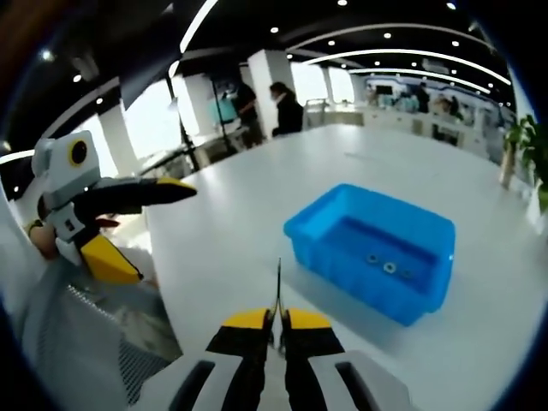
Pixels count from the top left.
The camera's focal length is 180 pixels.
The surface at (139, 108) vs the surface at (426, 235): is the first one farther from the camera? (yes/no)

Yes.

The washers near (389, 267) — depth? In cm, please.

17.3

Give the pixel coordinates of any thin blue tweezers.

No thin blue tweezers in view.

